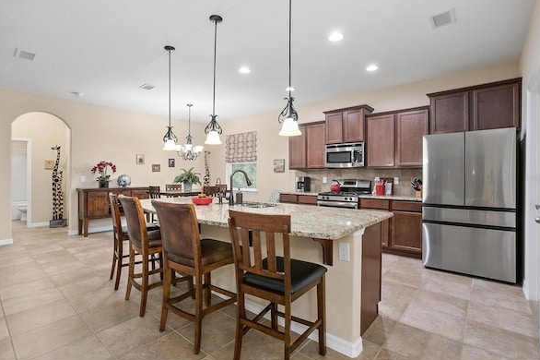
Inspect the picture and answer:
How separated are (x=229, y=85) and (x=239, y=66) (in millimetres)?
839

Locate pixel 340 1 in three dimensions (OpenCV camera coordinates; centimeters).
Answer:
(61, -155, 248)

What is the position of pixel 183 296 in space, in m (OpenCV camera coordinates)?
(-0.71, 0.95, 2.31)

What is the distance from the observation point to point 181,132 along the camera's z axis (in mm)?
7347

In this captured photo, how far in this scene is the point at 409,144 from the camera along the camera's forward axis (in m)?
4.39

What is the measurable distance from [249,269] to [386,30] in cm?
278

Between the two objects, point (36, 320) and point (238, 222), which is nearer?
point (238, 222)

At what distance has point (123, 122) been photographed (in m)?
6.32

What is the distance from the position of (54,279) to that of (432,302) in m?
4.08

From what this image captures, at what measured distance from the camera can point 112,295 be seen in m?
2.82

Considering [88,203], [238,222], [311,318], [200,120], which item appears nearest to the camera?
[238,222]

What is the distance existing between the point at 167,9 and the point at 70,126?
4271 mm

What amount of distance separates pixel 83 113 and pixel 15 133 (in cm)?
212

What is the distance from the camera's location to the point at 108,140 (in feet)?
20.0

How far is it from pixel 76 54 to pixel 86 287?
9.18ft

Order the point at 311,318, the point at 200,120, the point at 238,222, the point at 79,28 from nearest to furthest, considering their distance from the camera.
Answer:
the point at 238,222
the point at 311,318
the point at 79,28
the point at 200,120

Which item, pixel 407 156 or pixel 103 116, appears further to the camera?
pixel 103 116

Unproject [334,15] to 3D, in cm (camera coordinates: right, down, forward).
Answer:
(60, -155, 268)

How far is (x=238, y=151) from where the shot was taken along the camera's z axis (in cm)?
726

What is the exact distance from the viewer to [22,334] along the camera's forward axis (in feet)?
6.98

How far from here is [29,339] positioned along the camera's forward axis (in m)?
2.07

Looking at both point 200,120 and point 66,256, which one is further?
point 200,120

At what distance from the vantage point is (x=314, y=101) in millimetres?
5723
